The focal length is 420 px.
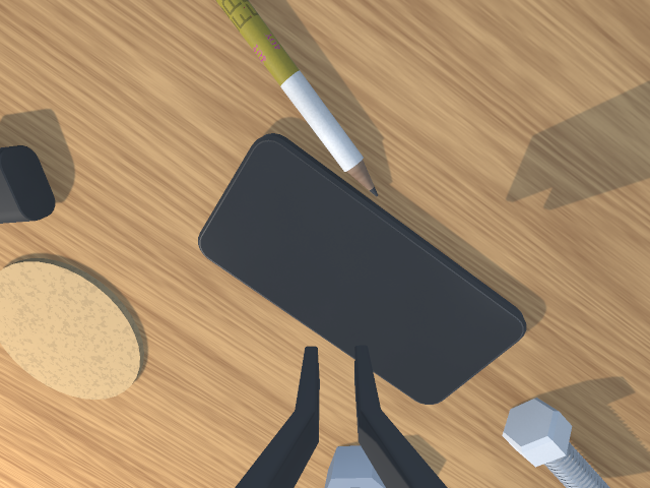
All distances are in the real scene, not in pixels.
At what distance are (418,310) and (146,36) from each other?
0.520 ft

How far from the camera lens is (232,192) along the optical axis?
176 mm

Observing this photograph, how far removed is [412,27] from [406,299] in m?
0.11

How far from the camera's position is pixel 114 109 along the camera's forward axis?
17.9cm

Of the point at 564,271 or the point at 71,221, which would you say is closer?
the point at 564,271

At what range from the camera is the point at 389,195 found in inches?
6.78

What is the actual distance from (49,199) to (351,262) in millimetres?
149

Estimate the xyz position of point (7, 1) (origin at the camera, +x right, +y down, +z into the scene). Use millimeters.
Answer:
(-128, -98, 168)

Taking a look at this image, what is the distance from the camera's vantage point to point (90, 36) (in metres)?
0.17

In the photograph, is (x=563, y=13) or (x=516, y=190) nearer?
(x=563, y=13)

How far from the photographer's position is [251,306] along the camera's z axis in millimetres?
209

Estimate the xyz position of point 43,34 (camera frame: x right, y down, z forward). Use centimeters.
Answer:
(-11.6, -8.6, 17.1)

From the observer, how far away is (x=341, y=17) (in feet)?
0.49

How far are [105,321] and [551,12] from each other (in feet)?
0.81

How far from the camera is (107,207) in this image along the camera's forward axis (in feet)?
0.66

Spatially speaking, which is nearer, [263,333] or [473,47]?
[473,47]

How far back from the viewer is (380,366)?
0.20 meters
